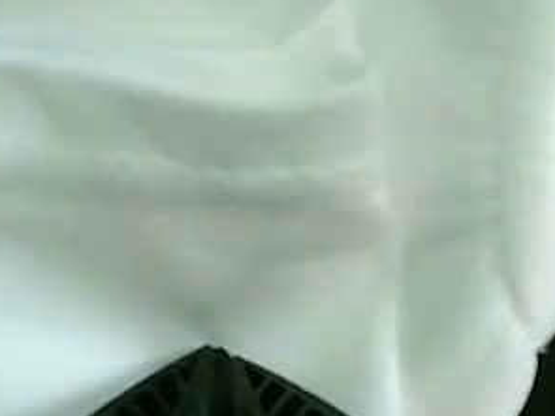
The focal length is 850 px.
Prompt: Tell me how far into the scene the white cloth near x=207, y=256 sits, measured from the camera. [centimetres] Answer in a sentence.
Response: The white cloth near x=207, y=256 appears at a camera distance of 13.4 centimetres.

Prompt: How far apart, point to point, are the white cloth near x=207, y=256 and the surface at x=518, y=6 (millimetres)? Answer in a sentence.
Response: The actual distance between the white cloth near x=207, y=256 and the surface at x=518, y=6 is close to 61 millimetres.

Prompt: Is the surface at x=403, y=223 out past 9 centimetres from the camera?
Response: Yes.

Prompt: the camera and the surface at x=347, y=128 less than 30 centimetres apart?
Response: Yes.

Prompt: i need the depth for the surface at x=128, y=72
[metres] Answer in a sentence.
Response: The surface at x=128, y=72 has a depth from the camera of 0.127 metres.

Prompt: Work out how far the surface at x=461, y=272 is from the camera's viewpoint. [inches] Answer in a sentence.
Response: The distance from the camera to the surface at x=461, y=272 is 5.3 inches.

